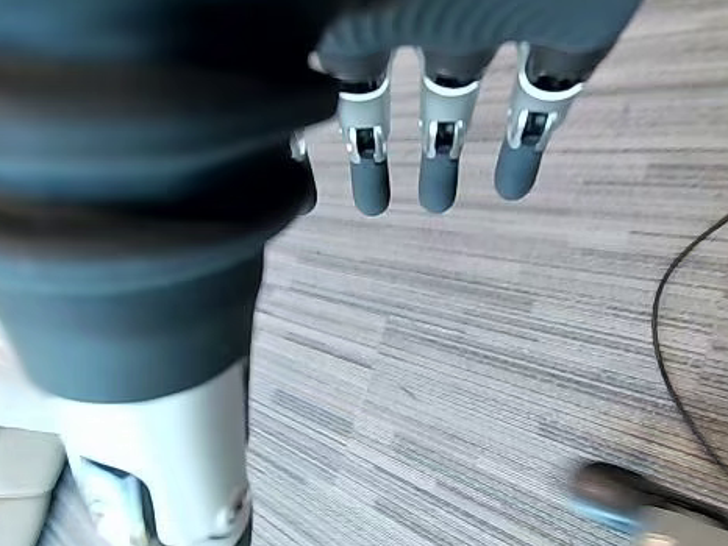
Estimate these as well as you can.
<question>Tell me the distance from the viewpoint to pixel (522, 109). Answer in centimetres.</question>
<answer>It's roughly 13.7 centimetres from the lens.</answer>
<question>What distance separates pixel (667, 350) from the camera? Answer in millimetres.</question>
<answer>It's about 597 millimetres away.</answer>
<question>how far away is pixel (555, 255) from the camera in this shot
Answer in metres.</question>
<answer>I'd say 0.702 metres.</answer>
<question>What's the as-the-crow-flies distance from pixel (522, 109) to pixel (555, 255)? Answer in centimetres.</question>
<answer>I'd say 60.8 centimetres.</answer>
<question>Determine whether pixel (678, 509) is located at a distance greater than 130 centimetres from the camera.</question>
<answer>no</answer>
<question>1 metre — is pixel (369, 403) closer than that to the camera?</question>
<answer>yes</answer>
